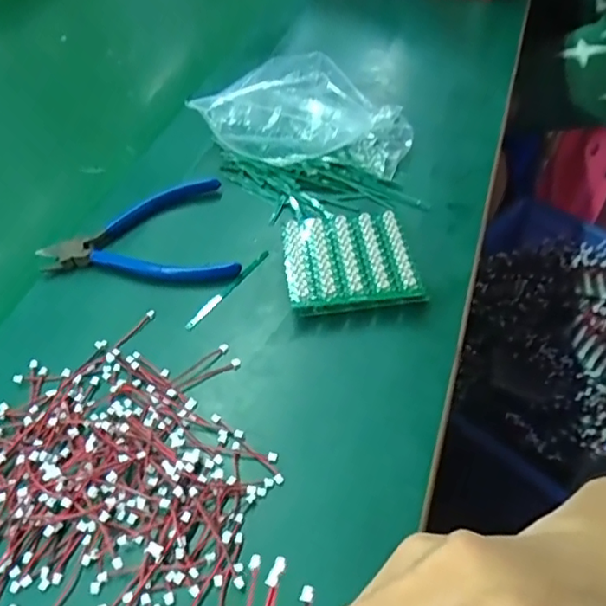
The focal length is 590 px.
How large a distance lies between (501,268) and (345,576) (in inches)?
28.49

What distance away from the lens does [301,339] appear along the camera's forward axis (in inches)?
15.19

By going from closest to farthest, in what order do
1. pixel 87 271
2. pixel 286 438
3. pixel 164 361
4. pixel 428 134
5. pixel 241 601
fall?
pixel 241 601 → pixel 286 438 → pixel 164 361 → pixel 87 271 → pixel 428 134

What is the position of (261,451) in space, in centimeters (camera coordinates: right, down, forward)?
(-2.4, 8.5, 33.5)

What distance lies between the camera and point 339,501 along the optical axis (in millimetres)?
319

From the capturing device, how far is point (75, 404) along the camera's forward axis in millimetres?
349

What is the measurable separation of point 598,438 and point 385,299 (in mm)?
594

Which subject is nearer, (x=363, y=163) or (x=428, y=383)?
(x=428, y=383)

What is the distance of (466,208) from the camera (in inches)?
18.13

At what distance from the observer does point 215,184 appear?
1.582ft

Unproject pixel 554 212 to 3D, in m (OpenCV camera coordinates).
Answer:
(0.439, -0.158, 1.025)

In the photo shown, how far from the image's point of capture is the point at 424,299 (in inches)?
15.37

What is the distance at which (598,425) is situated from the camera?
83.0 centimetres

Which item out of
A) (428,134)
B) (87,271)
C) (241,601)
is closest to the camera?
(241,601)

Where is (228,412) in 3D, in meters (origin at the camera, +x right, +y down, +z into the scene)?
(-0.044, 0.065, 0.351)

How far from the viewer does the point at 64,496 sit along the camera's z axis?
31.1 centimetres

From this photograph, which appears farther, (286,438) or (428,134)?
(428,134)

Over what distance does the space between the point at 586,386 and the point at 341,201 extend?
531 mm

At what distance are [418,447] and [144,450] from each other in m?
0.154

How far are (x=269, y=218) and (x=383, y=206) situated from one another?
0.092 meters

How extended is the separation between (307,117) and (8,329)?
0.299 metres

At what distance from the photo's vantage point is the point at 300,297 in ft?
1.277
